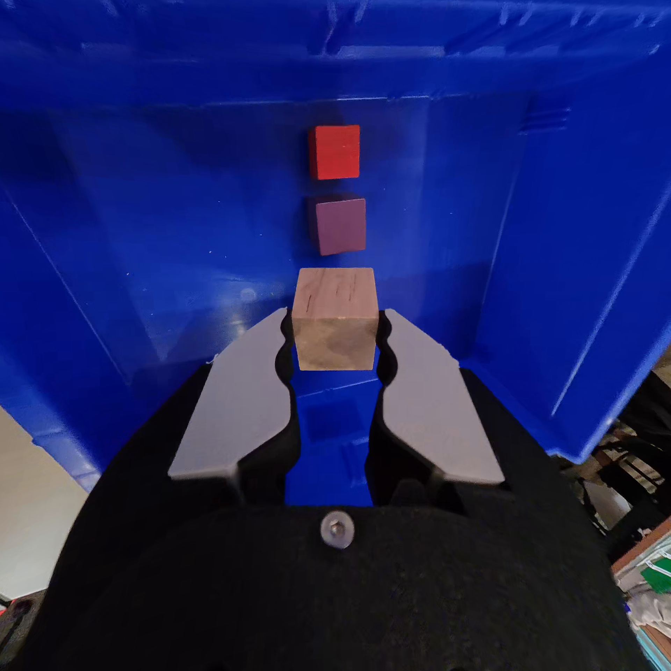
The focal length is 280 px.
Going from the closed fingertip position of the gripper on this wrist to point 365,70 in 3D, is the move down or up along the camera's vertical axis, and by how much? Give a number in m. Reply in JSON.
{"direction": "up", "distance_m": 0.086}

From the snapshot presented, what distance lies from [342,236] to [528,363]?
160 millimetres

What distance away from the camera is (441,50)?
9.2 cm

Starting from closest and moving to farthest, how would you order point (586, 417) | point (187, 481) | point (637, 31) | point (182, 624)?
point (182, 624) < point (187, 481) < point (637, 31) < point (586, 417)

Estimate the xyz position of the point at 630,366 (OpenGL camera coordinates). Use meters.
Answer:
(0.150, -0.016, -0.143)

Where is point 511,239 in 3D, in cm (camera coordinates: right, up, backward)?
(11.7, 6.4, -18.8)

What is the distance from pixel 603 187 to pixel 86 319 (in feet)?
0.893

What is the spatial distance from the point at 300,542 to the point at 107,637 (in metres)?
0.027

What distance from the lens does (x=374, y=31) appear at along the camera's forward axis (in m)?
0.077

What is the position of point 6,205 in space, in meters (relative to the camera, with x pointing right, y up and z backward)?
(-0.140, 0.055, -0.120)

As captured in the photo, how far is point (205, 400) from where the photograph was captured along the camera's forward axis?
7.8 cm

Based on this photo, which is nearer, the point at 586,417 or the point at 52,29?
the point at 52,29

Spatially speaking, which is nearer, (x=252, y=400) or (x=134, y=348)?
(x=252, y=400)

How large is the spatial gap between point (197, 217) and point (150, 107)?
44 millimetres

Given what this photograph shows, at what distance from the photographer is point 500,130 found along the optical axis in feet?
0.522

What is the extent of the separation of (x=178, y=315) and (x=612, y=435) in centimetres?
304.5

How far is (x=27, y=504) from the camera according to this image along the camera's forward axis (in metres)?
0.215

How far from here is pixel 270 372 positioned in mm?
88

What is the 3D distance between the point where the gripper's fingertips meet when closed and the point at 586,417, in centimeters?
16.4

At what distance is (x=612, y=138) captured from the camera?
0.128 metres

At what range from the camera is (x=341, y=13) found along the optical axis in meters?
0.067

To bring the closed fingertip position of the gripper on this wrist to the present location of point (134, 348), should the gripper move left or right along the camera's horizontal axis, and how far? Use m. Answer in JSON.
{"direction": "left", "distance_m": 0.122}

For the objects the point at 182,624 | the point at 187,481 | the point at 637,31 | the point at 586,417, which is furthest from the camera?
the point at 586,417

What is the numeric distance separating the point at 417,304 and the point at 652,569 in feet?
8.977

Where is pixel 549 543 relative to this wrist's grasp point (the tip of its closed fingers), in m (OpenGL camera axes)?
(0.038, -0.048, 0.092)

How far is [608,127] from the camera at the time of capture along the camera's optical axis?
0.420 feet

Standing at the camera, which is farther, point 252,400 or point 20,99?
point 20,99
